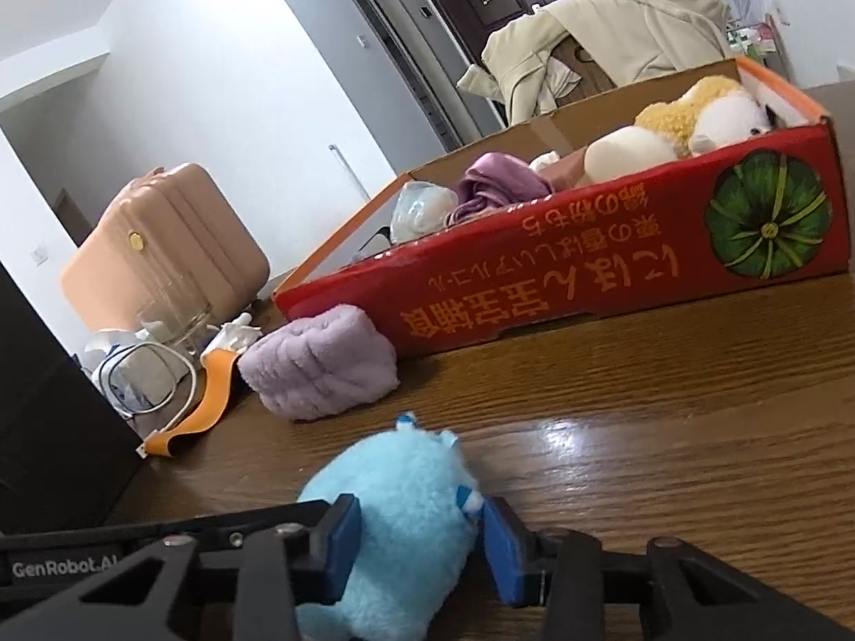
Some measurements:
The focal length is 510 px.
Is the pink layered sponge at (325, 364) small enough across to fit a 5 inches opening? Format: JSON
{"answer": true}

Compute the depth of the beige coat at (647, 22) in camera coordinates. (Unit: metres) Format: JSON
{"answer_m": 0.710}

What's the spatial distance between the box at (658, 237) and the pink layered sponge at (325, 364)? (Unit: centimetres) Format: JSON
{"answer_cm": 18.4}

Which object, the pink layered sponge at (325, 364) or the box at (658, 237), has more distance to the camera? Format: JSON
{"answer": "pink layered sponge"}

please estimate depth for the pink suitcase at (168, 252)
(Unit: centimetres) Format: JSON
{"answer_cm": 56.6}

